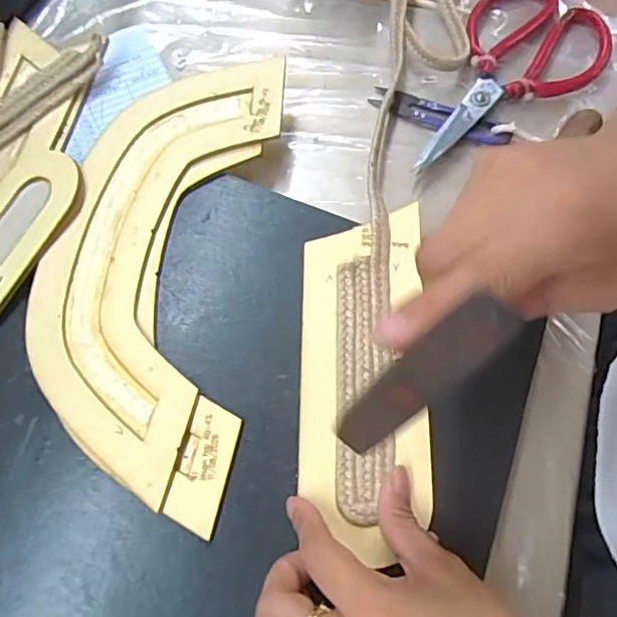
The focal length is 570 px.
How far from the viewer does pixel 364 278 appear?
0.330m

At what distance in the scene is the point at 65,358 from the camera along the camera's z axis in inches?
12.36

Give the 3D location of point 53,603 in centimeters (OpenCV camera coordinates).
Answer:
(-12.6, 14.5, 27.9)

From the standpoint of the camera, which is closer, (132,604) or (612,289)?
(612,289)

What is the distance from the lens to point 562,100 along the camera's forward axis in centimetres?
40.5

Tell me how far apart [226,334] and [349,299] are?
74mm

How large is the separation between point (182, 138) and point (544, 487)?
30.4 cm

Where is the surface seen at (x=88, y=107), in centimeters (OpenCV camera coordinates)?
(-15.6, -14.3, 40.2)

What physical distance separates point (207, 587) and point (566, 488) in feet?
0.671

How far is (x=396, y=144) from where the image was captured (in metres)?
0.397

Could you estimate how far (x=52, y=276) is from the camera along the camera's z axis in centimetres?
32.8

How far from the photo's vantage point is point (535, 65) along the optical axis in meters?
0.407

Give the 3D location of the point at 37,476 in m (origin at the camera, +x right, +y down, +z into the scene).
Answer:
(-0.143, 0.089, 0.299)

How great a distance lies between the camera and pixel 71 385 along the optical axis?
309mm

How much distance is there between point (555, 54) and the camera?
42.0cm

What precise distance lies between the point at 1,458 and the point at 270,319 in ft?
0.531

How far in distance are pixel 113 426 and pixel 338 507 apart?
0.413 feet

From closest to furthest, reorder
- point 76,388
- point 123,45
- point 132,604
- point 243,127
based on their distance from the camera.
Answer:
1. point 132,604
2. point 76,388
3. point 243,127
4. point 123,45

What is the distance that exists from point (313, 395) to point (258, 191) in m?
0.134

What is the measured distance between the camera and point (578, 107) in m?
0.406

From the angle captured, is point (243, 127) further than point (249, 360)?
Yes

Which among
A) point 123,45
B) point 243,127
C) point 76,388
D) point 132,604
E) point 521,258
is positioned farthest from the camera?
point 123,45

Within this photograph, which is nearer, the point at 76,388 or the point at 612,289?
the point at 612,289
